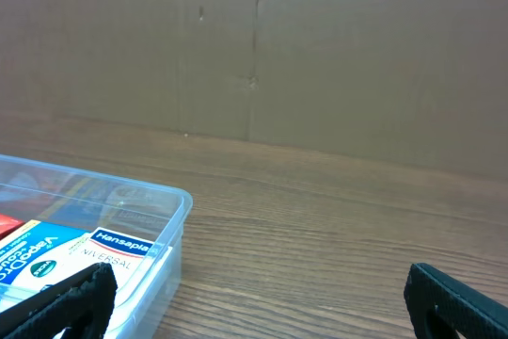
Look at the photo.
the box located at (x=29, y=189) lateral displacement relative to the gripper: Left by 24 centimeters
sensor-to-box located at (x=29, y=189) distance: 31 centimeters
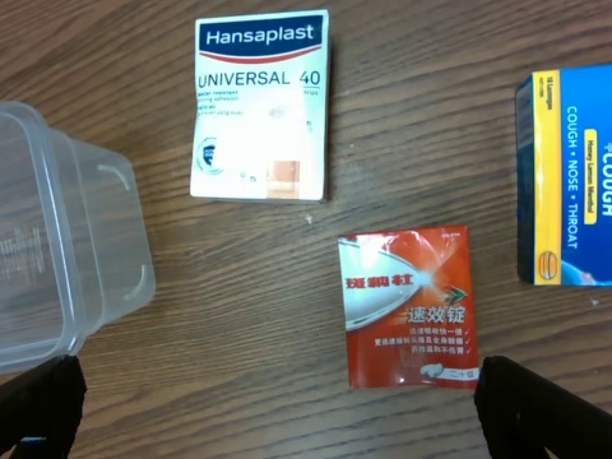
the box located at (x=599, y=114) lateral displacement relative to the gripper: Right by 16 centimeters
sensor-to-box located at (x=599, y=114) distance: 21 centimeters
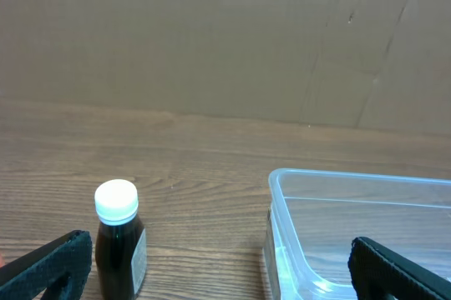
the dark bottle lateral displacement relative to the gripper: Left by 7 centimeters
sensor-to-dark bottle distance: 20 centimeters
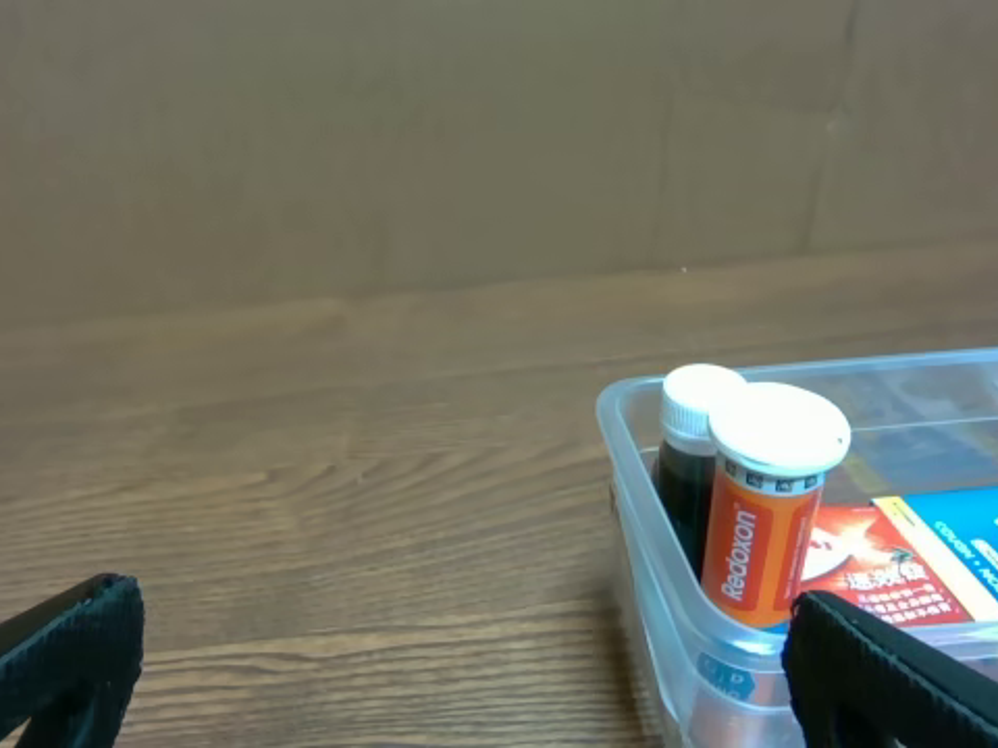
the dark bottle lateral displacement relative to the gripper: Right by 8 centimeters
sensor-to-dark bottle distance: 24 centimeters
